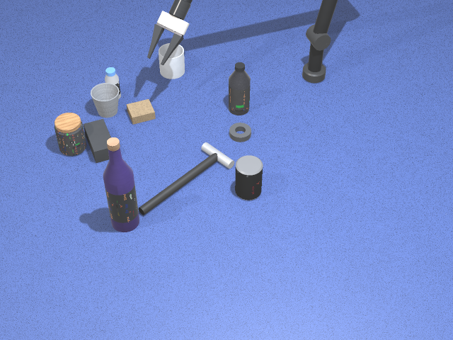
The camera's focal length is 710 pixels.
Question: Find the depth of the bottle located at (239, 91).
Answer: 2.14 meters

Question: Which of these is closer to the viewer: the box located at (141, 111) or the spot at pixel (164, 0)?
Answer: The box located at (141, 111)

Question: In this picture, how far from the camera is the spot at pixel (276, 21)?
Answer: 2.55 meters

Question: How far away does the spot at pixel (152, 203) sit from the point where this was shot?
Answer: 1.93 meters

